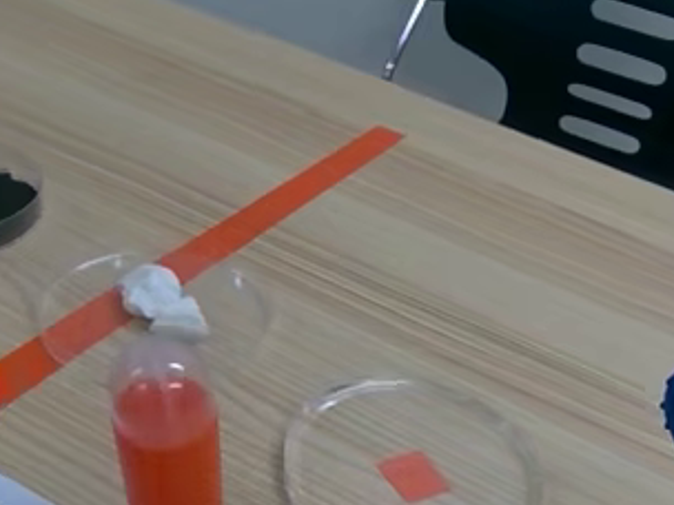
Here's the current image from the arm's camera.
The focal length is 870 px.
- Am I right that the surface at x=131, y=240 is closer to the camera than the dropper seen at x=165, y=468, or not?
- No.
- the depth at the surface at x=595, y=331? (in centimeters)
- 38.5 centimetres.
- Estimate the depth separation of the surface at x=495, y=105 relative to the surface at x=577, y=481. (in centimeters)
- 90.0 centimetres.
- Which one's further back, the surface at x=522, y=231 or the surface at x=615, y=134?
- The surface at x=615, y=134.
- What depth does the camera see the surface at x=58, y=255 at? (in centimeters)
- 38.3 centimetres.
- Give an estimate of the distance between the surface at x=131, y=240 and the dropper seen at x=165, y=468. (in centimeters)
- 31.1 centimetres.
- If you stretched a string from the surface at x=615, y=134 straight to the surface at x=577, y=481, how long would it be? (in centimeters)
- 86.7 centimetres.
